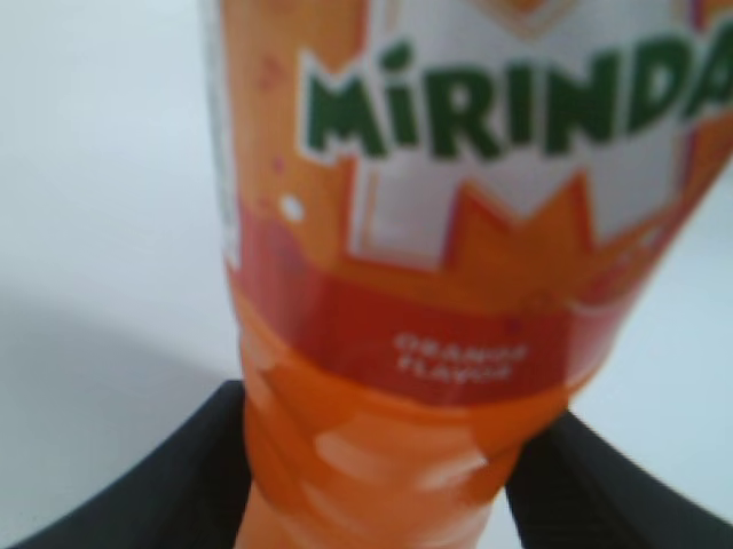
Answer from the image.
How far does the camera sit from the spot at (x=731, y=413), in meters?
Roughly 0.188 m from the viewpoint.
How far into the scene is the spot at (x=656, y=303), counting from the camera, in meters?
It's roughly 0.220 m from the lens.
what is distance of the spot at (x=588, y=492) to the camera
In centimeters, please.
About 7.9 cm.
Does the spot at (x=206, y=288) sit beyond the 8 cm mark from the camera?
yep
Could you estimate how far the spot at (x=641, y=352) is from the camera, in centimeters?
The spot at (x=641, y=352) sits about 20.2 cm away.
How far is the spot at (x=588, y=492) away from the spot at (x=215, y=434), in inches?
approx 2.3 in
